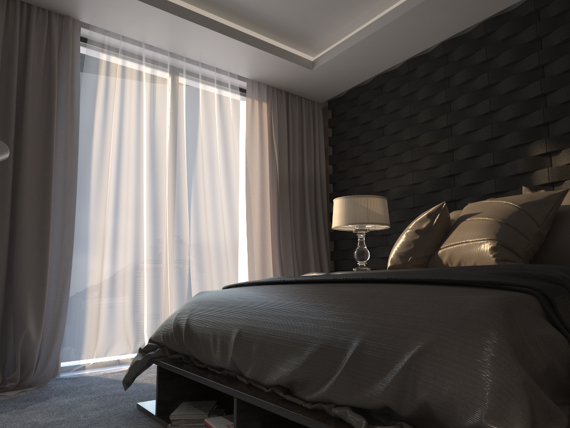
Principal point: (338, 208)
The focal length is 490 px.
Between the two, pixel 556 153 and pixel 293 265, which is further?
pixel 293 265

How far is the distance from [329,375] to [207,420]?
29.9 inches

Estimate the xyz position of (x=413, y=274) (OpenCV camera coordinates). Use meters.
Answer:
(0.23, 0.20, 1.50)

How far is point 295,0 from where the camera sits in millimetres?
3664

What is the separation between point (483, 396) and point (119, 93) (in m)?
3.70

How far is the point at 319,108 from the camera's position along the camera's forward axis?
530cm

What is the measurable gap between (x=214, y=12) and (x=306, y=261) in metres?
2.37

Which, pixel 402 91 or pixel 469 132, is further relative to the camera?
pixel 402 91

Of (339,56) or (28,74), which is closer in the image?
(28,74)

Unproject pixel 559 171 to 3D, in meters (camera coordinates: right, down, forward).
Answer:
(1.40, -0.24, 3.10)

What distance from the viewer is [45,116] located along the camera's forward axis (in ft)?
10.8

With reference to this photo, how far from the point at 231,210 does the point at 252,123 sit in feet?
2.79

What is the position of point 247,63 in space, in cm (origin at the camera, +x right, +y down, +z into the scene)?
(-80, -128, 431)

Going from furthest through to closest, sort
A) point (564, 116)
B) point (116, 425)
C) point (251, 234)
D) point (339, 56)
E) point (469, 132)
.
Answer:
point (251, 234) > point (339, 56) > point (469, 132) > point (564, 116) > point (116, 425)

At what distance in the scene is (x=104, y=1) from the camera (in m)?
3.32

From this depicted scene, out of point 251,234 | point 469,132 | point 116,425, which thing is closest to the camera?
point 116,425

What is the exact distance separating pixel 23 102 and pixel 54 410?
202 cm

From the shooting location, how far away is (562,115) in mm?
3124

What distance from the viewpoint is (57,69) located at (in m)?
3.44

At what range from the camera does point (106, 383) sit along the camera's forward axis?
3039mm

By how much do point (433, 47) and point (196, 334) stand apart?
320 cm

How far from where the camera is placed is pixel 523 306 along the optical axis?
1.09m

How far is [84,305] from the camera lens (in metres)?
3.38
